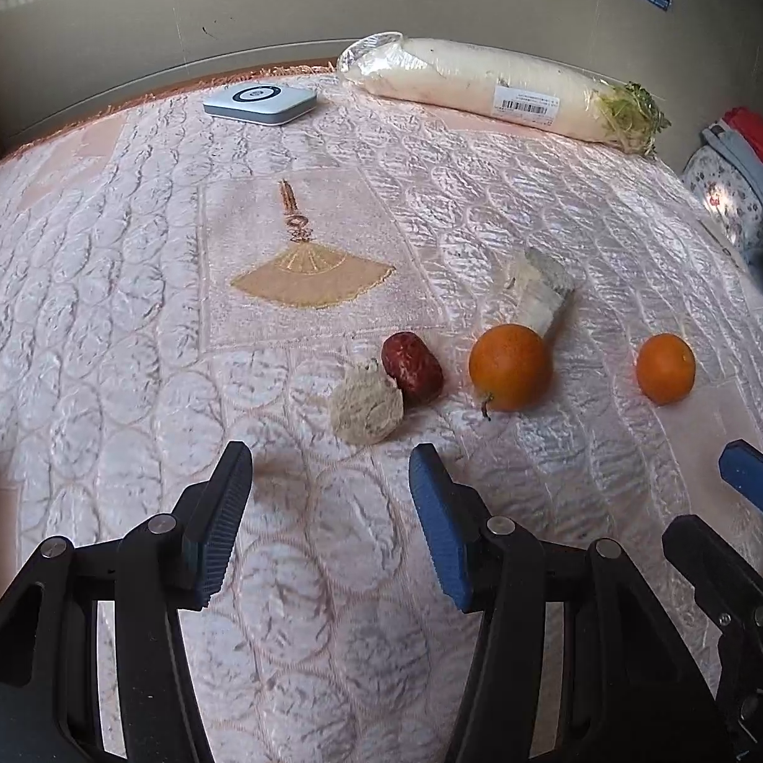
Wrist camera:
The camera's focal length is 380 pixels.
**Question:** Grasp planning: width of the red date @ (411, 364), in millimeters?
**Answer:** approx. 17mm

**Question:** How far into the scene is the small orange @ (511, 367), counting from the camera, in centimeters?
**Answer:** approx. 11.8cm

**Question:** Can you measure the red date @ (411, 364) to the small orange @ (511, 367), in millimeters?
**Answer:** approx. 36mm

